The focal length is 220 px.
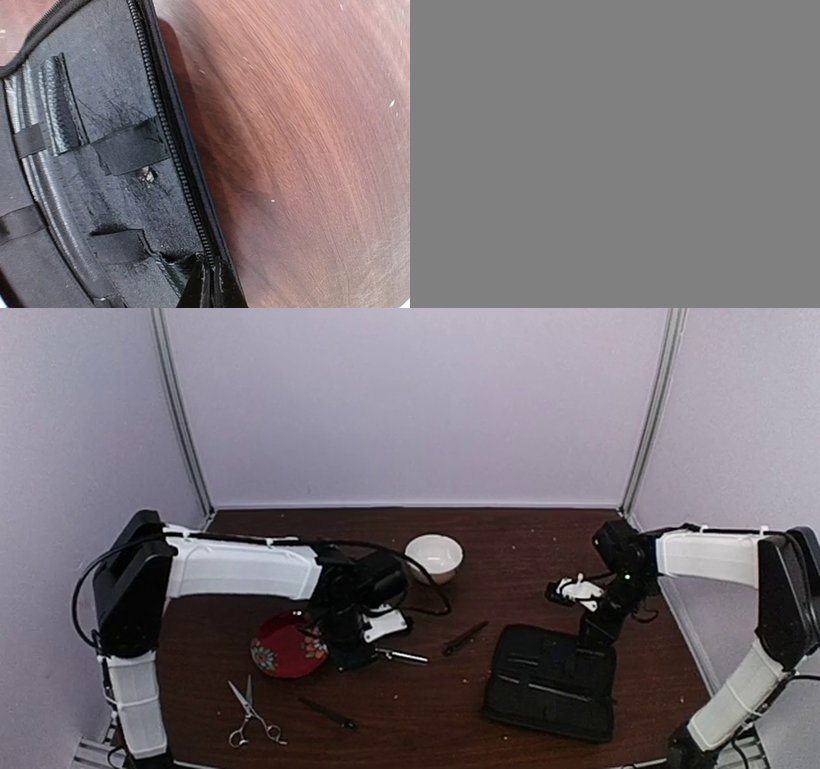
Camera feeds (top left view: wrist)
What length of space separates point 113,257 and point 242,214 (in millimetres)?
77

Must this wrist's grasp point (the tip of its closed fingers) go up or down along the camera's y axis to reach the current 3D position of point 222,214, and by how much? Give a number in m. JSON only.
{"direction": "up", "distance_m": 0.020}

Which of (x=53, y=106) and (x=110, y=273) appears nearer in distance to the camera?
(x=53, y=106)

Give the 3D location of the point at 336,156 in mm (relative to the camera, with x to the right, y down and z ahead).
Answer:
(77, 2, 114)

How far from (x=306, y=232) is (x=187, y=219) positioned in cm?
8.2

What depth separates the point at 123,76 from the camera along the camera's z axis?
82mm

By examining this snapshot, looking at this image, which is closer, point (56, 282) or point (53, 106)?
point (53, 106)

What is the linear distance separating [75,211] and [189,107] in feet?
0.280

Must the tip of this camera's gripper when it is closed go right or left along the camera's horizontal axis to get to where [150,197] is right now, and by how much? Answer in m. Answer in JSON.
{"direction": "left", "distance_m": 0.027}

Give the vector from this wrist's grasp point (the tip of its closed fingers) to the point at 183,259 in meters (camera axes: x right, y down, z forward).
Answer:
(-0.013, -0.004, 0.002)

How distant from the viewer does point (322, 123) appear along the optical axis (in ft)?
0.364

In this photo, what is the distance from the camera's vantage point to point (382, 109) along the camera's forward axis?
108 mm

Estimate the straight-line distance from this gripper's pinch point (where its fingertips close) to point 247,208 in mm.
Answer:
41

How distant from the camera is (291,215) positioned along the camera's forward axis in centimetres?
12.1

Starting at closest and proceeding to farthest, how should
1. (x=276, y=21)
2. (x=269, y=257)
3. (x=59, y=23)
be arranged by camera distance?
(x=59, y=23)
(x=276, y=21)
(x=269, y=257)

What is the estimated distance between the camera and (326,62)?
0.105 m

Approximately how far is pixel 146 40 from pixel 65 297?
180 millimetres

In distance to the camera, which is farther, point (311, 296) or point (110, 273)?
point (311, 296)

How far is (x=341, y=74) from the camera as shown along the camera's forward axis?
106 mm

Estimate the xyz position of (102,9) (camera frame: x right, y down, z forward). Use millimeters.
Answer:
(-48, -66, 76)

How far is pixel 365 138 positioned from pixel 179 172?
115mm

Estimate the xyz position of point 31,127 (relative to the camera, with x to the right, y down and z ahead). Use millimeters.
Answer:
(-100, -14, 93)

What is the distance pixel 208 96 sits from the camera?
110mm

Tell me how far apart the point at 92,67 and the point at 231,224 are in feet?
0.365

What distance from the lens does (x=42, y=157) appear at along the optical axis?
98 millimetres

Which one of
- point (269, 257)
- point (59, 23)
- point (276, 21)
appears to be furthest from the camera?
point (269, 257)

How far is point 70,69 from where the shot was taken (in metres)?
0.086
